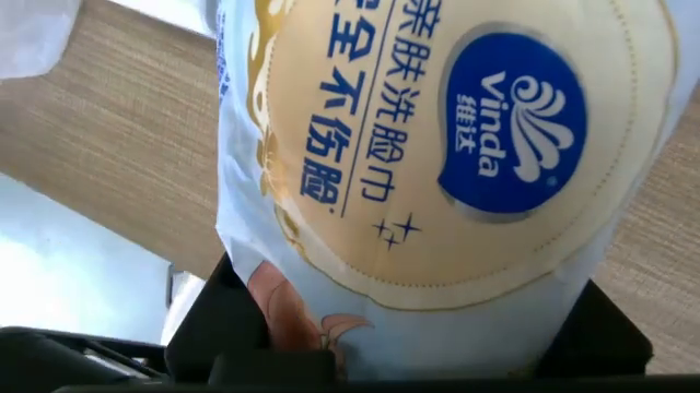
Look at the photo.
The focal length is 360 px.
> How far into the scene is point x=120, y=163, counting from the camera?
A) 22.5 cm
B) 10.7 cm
A
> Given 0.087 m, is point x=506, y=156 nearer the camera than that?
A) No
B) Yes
B
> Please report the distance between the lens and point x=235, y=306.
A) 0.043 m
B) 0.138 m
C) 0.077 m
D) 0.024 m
C
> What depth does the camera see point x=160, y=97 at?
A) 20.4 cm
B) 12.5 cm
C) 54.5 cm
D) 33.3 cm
A
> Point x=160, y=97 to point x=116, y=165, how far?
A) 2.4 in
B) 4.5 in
A
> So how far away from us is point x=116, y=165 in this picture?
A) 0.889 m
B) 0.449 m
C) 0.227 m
C
